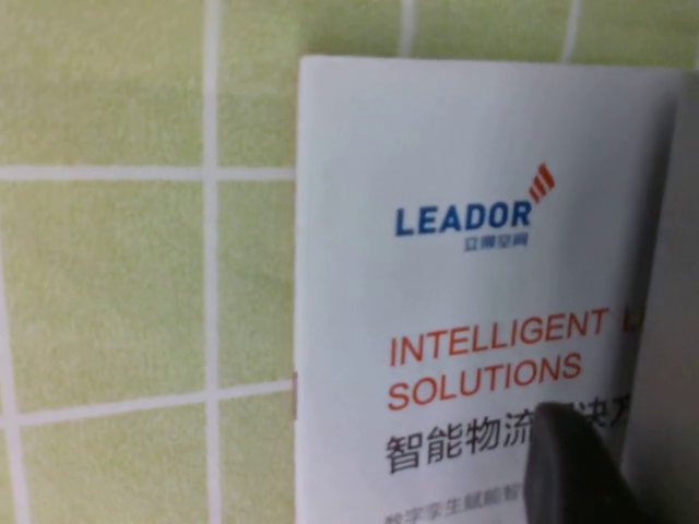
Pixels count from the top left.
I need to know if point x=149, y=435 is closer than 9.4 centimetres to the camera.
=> No.
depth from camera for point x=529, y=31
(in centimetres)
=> The depth is 16.2 centimetres.
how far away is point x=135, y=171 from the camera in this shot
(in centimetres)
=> Roughly 14.4 centimetres from the viewpoint.
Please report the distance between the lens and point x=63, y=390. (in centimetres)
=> 15.2 centimetres, roughly.
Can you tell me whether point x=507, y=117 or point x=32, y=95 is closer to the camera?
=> Point x=32, y=95.
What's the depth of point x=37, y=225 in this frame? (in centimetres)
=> Roughly 14.1 centimetres.
